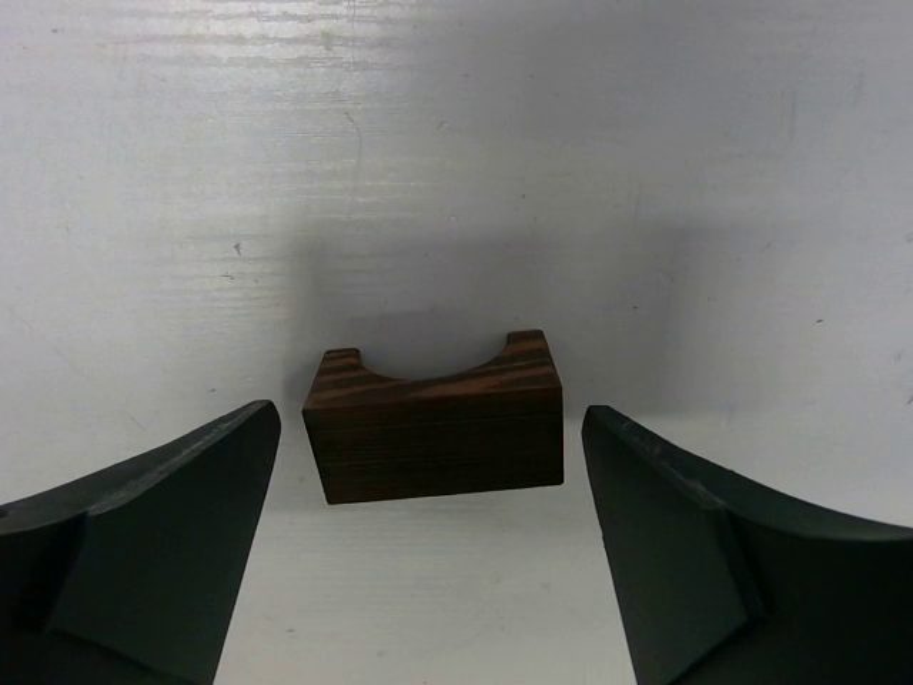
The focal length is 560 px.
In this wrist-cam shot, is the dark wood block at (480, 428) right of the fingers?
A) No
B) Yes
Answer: B
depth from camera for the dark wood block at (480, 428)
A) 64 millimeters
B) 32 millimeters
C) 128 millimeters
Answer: C
